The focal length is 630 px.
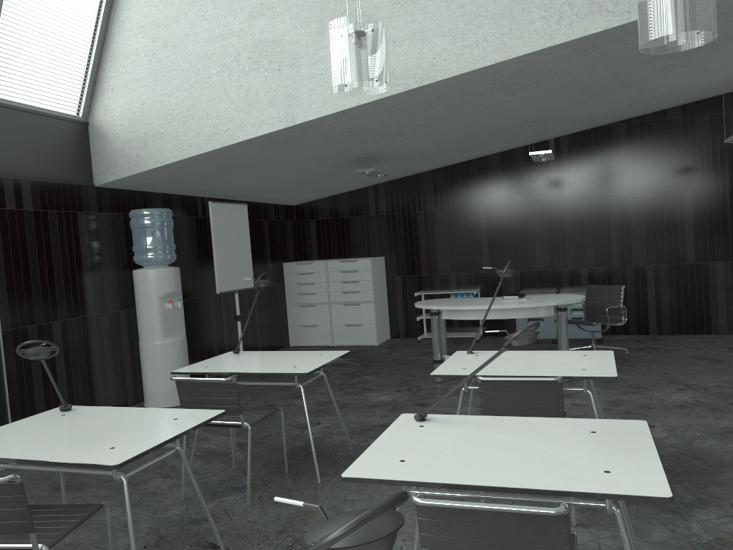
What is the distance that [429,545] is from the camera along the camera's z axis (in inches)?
66.1

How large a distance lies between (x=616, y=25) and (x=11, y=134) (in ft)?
14.3

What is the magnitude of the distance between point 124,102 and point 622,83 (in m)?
4.42

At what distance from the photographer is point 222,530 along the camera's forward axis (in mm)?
3105

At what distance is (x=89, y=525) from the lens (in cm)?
325

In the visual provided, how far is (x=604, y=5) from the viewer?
164 inches

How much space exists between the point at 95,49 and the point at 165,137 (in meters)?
0.98

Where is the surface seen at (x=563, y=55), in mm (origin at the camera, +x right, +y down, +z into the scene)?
(1411, -1570, 4542)

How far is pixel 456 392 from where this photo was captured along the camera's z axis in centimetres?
556

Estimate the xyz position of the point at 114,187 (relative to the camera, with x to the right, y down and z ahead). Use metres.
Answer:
(-2.26, -0.79, 5.69)

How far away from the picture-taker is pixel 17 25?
4667 mm

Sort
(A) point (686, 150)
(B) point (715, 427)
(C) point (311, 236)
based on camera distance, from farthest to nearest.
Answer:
1. (C) point (311, 236)
2. (A) point (686, 150)
3. (B) point (715, 427)

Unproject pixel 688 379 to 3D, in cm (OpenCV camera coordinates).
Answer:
(280, 91, 553)

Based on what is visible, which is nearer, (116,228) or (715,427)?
(715,427)

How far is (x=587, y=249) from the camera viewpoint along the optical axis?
26.4 feet

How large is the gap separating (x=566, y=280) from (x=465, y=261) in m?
1.32

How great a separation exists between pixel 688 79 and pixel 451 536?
19.9ft

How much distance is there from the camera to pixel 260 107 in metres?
4.96

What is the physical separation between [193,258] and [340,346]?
2578 mm

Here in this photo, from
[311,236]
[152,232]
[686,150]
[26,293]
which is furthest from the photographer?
[311,236]

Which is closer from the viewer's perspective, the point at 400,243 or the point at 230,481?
the point at 230,481

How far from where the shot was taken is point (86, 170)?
17.8ft

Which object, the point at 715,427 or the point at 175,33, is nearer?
the point at 715,427
